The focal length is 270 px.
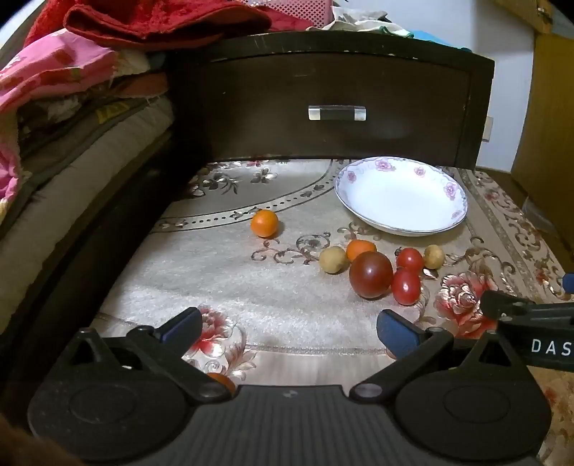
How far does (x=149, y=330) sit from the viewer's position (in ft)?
0.31

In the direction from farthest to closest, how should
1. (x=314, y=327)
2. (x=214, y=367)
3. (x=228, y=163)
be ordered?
(x=228, y=163), (x=314, y=327), (x=214, y=367)

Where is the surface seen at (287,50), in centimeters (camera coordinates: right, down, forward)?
(-0.2, -29.5, 31.5)

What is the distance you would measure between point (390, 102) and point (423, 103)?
57 mm

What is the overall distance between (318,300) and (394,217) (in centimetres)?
15.5

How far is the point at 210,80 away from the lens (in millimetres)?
359

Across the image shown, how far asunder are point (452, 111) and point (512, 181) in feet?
2.31

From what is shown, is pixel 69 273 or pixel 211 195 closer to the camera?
pixel 69 273

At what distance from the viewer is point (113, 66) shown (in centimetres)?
23.7

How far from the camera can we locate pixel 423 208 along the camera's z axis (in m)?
0.32

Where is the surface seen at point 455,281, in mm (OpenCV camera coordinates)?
(177, 34, 242)

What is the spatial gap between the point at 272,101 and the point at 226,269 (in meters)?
0.28

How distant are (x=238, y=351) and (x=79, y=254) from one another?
8.01 inches

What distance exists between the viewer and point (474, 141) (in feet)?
1.19

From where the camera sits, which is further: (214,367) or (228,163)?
(228,163)

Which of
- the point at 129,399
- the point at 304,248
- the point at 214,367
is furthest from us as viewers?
the point at 304,248

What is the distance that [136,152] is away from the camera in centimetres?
32.9

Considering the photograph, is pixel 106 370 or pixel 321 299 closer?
pixel 106 370

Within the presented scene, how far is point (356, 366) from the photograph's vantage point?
19.3 cm

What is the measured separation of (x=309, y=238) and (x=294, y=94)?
0.24 metres

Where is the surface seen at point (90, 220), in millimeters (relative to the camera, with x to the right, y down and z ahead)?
(-236, -33, 253)

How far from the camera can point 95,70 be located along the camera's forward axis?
0.676ft

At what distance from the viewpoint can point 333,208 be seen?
0.35 meters
